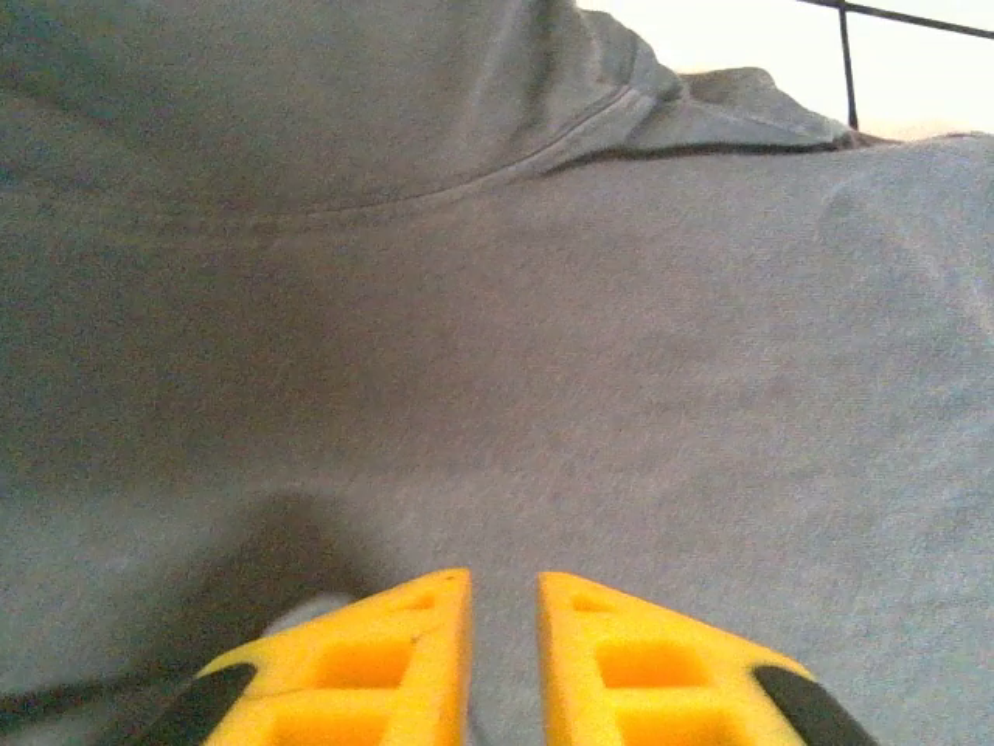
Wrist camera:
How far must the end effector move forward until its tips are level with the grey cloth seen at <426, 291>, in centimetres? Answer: 8.1 centimetres
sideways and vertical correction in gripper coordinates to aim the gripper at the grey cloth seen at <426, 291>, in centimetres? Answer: 1.9 centimetres to the left; 2.2 centimetres up
